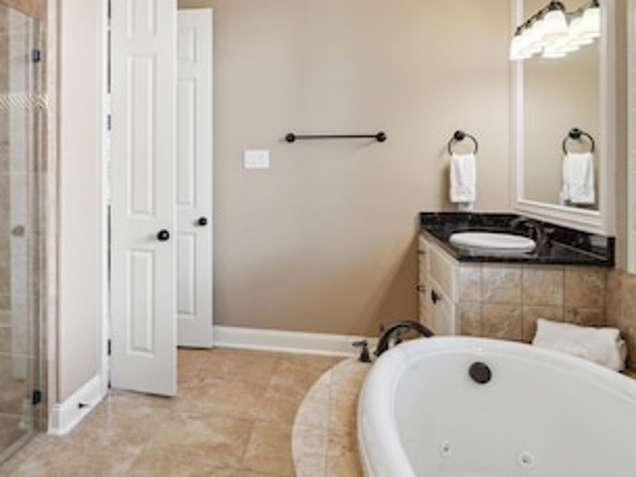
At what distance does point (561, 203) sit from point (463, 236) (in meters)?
0.47

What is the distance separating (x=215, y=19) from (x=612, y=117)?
223 cm

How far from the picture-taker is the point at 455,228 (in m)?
3.13

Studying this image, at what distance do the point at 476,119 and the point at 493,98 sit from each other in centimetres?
15

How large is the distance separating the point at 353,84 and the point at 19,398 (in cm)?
253

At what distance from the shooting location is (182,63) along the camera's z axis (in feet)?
9.69

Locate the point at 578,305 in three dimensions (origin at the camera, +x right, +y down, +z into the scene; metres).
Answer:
(0.94, 0.22, 2.22)

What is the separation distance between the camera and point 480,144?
123 inches

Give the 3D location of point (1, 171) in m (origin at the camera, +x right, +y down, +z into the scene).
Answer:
(-1.39, -0.29, 1.84)

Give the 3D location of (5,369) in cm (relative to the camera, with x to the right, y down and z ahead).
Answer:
(-137, 58, 195)

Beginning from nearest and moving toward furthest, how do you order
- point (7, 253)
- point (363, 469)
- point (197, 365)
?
point (363, 469) → point (7, 253) → point (197, 365)

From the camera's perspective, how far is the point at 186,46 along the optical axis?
9.66ft

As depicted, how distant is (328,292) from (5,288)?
6.37 ft

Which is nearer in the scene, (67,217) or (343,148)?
(67,217)

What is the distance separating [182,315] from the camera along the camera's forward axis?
3.21 metres

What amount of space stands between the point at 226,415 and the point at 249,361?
0.67 m

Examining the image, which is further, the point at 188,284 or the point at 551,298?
the point at 188,284

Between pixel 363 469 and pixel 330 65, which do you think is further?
pixel 330 65

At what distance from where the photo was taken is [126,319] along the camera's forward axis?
8.26 ft

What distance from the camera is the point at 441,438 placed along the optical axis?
1.86m

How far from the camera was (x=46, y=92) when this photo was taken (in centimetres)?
189

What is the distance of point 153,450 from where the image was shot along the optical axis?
6.84 feet

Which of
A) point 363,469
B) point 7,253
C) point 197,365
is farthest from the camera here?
point 197,365
